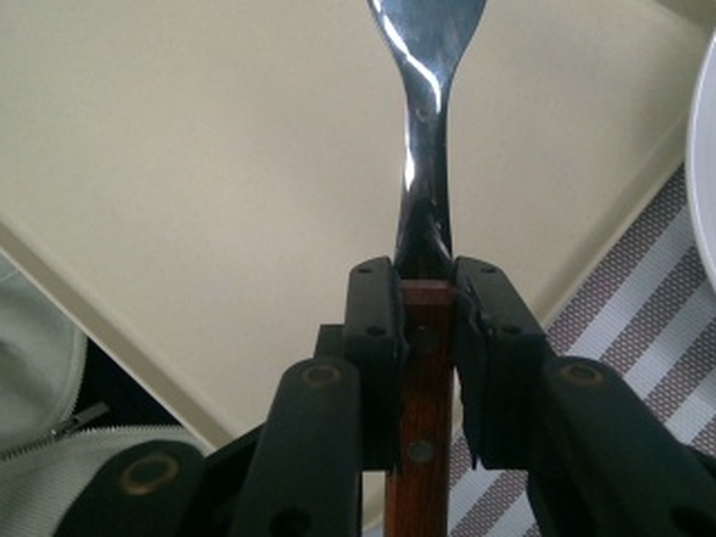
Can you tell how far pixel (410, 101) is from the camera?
3.6 inches
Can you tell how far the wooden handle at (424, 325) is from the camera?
3.6 inches
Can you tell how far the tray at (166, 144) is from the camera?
9.6 inches
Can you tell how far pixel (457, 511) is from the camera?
8.3 inches
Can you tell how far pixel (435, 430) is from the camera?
3.7 inches
